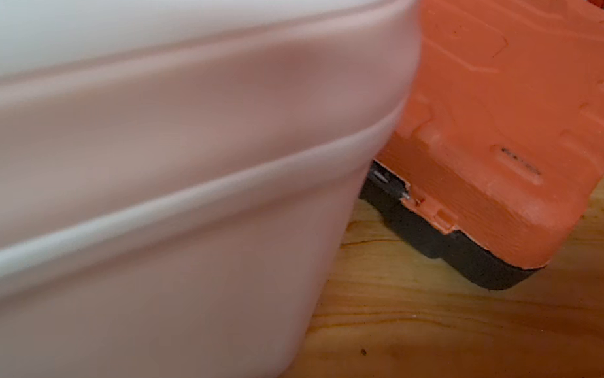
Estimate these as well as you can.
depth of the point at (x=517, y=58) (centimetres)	22.9
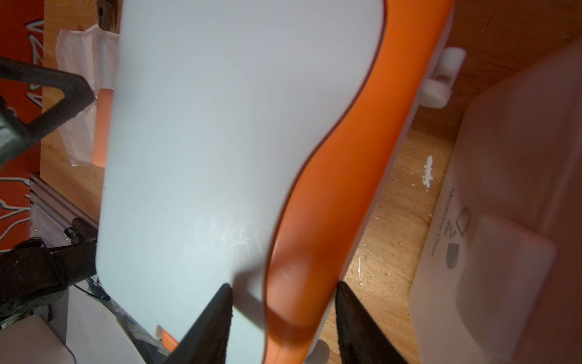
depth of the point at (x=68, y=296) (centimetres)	49.5
